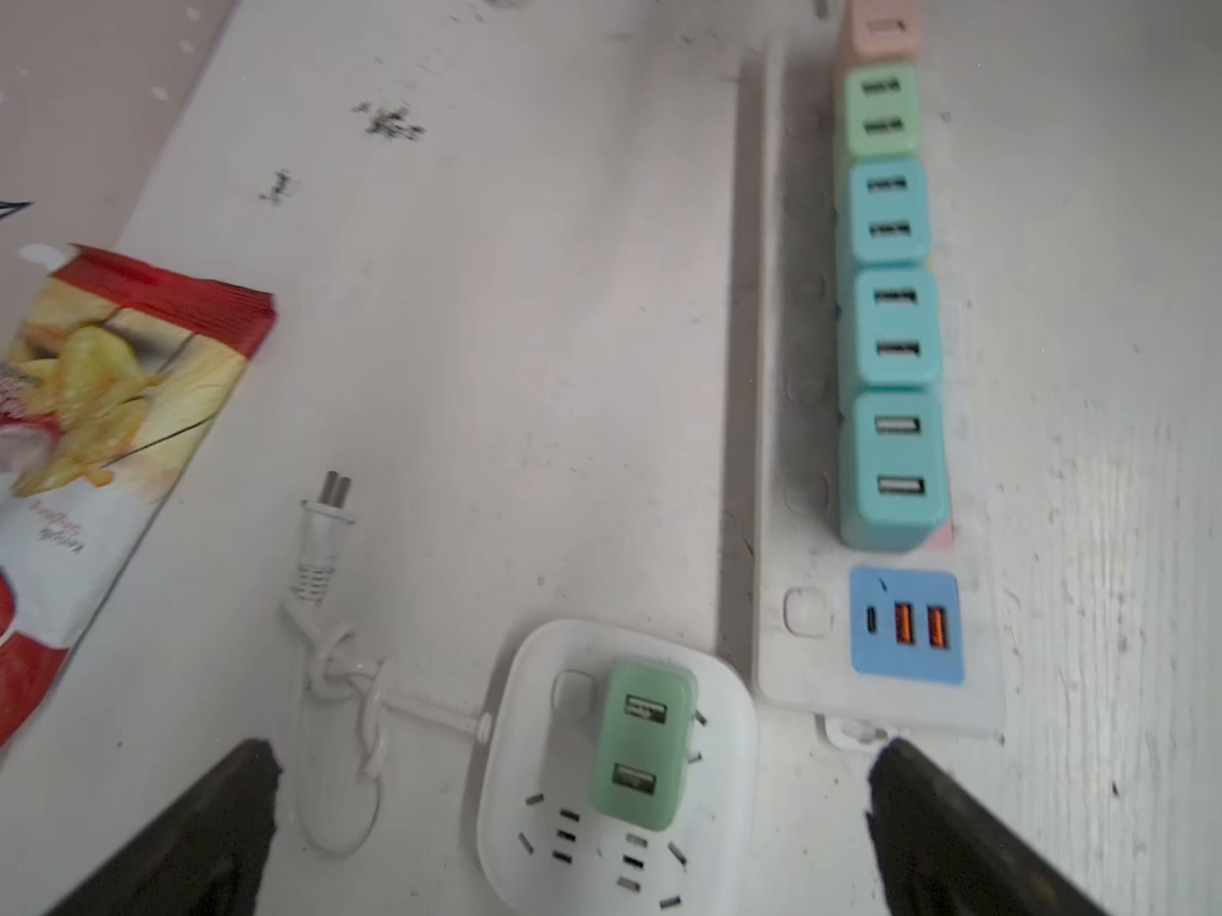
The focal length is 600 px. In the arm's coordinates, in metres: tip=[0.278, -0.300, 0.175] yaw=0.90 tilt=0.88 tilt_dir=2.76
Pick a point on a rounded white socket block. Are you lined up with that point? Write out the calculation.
Rounded white socket block: at (723, 782)
Spot straight below the gripper: (665, 721)
Gap right in the image: about 0.010 m
Gap up in the image: about -0.021 m
Image right, in the arm's axes = (cos(yaw), sin(yaw)) = (cos(0.90), sin(0.90)) = (0.622, 0.783)
Image up, in the arm's axes = (-sin(yaw), cos(yaw)) = (-0.783, 0.622)
Move = gap right * image right + gap up * image up = 0.010 * (0.622, 0.783) + (-0.021) * (-0.783, 0.622) = (0.023, -0.005) m
Goal = tip + move = (0.278, -0.300) + (0.023, -0.005) = (0.301, -0.305) m
Length of the move = sqrt(0.023^2 + (-0.005)^2) = 0.024 m
Lined up (within 0.02 m)? 0.024 >= 0.02, so no
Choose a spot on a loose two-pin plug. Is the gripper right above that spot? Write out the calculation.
Loose two-pin plug: at (328, 530)
Spot straight below the gripper: (665, 721)
Gap right in the image: about -0.175 m
Gap up in the image: about 0.074 m
Image right, in the arm's axes = (cos(yaw), sin(yaw)) = (cos(0.90), sin(0.90)) = (0.622, 0.783)
Image up, in the arm's axes = (-sin(yaw), cos(yaw)) = (-0.783, 0.622)
Move = gap right * image right + gap up * image up = -0.175 * (0.622, 0.783) + 0.074 * (-0.783, 0.622) = (-0.167, -0.091) m
Goal = tip + move = (0.278, -0.300) + (-0.167, -0.091) = (0.111, -0.391) m
Length of the move = sqrt((-0.167)^2 + (-0.091)^2) = 0.190 m
Lined up (within 0.02 m)? 0.190 >= 0.02, so no
